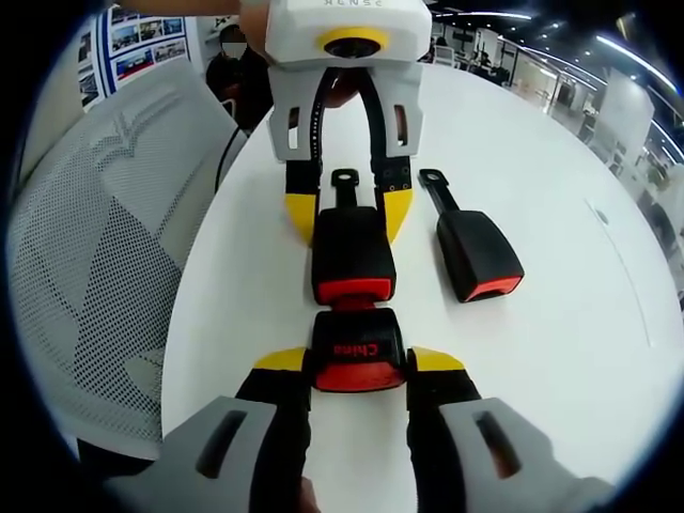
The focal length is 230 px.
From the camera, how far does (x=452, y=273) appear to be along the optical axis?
0.494 ft

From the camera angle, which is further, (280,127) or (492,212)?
(492,212)

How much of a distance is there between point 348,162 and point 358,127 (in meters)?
0.106

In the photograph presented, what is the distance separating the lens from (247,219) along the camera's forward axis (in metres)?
0.204

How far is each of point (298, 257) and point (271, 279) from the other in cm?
2.8

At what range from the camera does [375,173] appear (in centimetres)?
14.4

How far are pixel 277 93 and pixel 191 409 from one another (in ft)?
0.692

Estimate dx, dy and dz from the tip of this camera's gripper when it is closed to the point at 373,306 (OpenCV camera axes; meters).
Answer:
(0.011, -0.032, 0.012)

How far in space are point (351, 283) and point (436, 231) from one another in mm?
95

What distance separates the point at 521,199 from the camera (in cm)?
22.2

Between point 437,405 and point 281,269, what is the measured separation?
143mm

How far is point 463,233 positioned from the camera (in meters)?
0.151

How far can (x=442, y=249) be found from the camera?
0.548ft

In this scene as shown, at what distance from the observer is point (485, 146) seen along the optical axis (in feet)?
0.938

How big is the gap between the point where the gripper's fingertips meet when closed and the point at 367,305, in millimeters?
35

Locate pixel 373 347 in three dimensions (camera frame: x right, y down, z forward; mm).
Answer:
(13, 48, 113)

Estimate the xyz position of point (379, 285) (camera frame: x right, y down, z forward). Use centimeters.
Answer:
(1.8, 1.7, 13.3)

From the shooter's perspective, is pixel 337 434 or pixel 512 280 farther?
pixel 512 280

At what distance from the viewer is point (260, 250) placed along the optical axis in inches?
7.14

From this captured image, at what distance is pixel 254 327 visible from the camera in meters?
0.142

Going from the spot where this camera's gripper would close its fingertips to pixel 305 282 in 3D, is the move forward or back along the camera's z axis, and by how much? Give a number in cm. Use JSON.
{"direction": "forward", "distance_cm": 3.8}

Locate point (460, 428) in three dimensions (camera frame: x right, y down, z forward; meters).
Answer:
(0.033, 0.050, 0.046)

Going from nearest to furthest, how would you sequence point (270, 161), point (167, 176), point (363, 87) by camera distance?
1. point (363, 87)
2. point (167, 176)
3. point (270, 161)

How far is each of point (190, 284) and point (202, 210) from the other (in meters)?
0.121

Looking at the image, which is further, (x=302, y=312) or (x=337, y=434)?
(x=302, y=312)

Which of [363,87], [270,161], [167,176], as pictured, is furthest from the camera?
[270,161]

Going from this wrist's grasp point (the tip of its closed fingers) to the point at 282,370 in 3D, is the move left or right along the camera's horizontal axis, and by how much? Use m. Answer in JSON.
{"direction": "left", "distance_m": 0.032}
